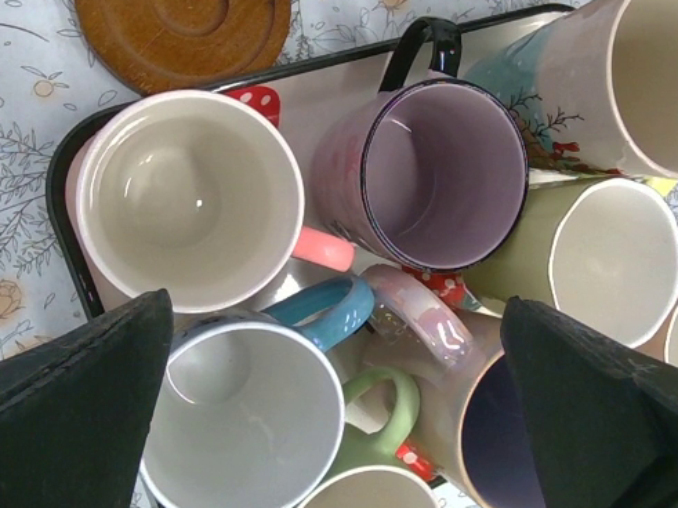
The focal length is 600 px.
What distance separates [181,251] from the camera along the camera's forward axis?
30.5cm

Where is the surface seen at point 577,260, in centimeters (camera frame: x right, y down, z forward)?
(12.4, 0.3, 30.6)

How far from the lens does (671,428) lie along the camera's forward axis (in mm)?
78

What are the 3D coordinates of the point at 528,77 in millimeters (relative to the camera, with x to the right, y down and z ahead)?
(93, -86, 287)

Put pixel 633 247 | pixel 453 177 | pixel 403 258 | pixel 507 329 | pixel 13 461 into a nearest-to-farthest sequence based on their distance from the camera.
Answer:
pixel 13 461, pixel 507 329, pixel 403 258, pixel 633 247, pixel 453 177

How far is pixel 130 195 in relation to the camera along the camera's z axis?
300mm

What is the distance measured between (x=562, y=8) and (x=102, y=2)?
0.282 meters

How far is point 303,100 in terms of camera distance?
1.087 feet

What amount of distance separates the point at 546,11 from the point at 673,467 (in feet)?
1.180

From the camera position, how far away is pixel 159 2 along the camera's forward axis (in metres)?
0.303

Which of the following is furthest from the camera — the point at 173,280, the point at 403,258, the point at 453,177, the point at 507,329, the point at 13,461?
the point at 453,177

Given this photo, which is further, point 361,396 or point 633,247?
point 361,396

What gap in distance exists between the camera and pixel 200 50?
0.309m

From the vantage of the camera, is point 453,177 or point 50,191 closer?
point 50,191

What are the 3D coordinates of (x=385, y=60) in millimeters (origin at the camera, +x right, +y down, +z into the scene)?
(28, -113, 343)

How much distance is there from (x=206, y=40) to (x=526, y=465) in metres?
0.265

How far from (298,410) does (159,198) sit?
0.131 meters

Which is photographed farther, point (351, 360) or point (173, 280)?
point (351, 360)

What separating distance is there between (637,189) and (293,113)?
0.182 m

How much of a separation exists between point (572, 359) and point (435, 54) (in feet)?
0.660

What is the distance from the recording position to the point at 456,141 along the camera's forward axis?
31.9 cm

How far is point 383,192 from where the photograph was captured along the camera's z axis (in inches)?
13.86

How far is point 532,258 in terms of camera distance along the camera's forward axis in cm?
27.6
